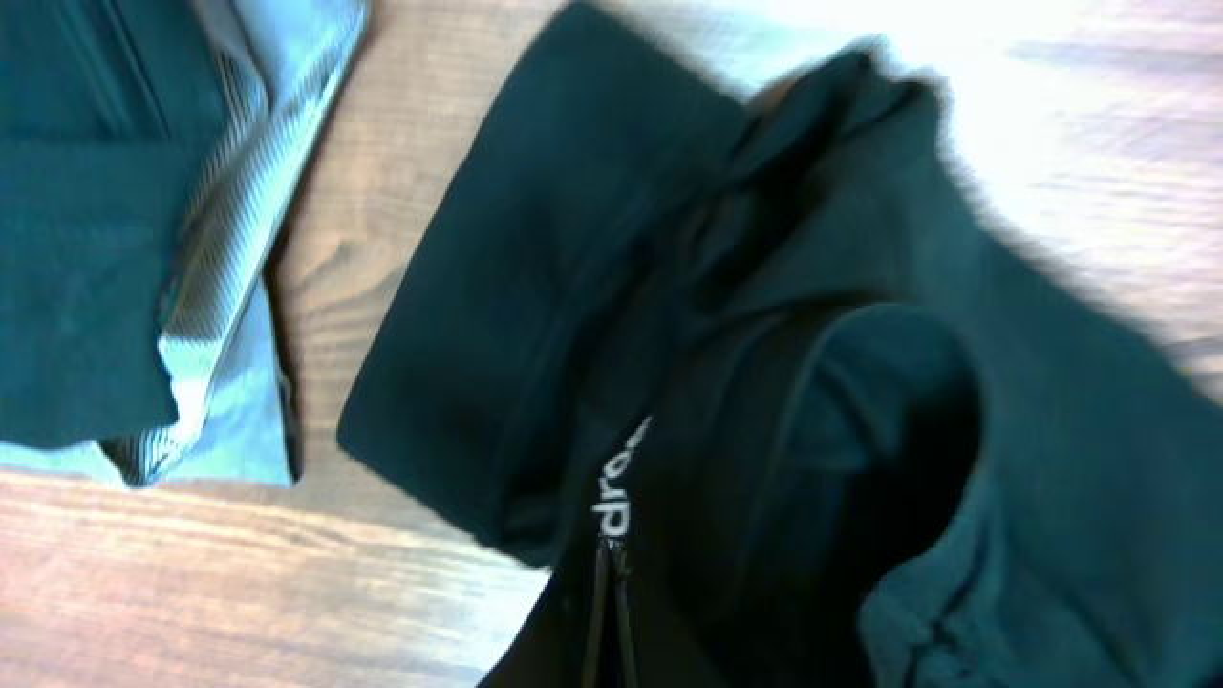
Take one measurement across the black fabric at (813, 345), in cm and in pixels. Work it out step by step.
Real size ≈ 28.3 cm
Edges: (375, 345), (1149, 345)
Size in pixels = 1149 - 375 = 774 px
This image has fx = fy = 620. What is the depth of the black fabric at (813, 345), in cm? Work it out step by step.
Distance from the camera = focal length × real size / size in pixels = 620 × 28.3 / 774 = 22.7 cm
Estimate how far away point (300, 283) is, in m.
0.247
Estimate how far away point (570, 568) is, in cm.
8.0
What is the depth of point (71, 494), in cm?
28.2
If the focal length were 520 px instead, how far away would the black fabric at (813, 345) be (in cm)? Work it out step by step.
Distance from the camera = focal length × real size / size in pixels = 520 × 28.3 / 774 = 19.0 cm
